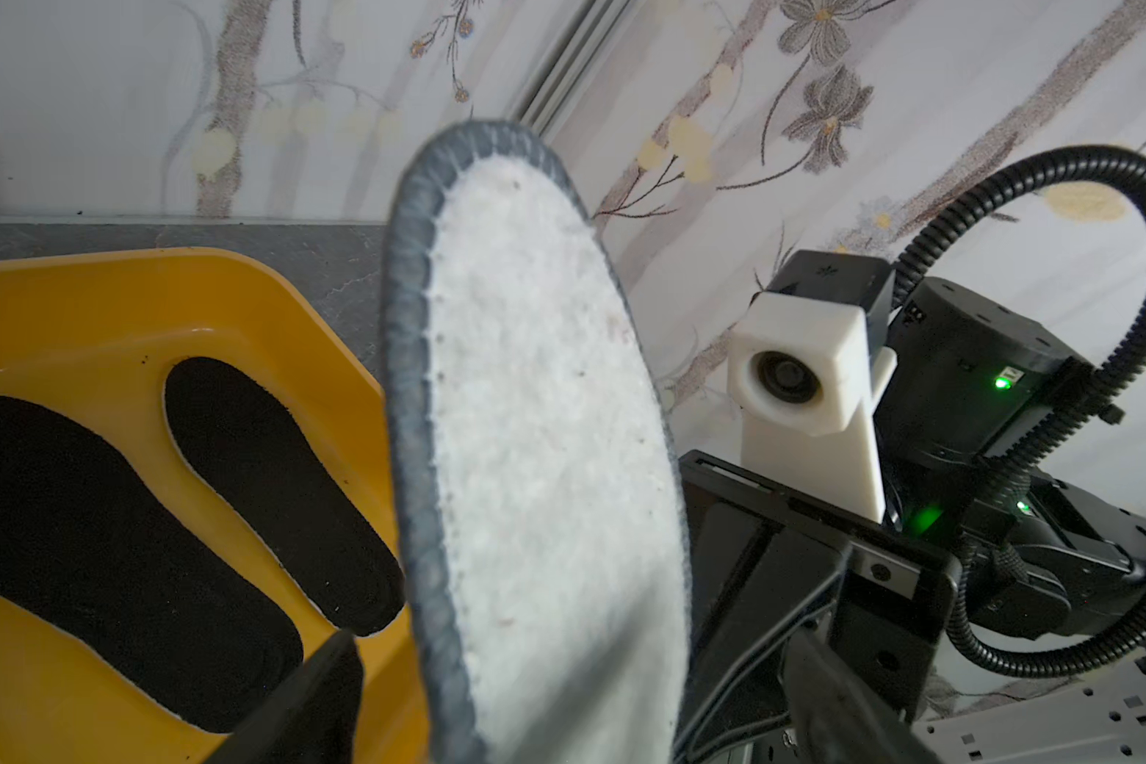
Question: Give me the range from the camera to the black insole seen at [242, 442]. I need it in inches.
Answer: 13.8 in

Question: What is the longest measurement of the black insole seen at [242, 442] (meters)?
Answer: 0.229 m

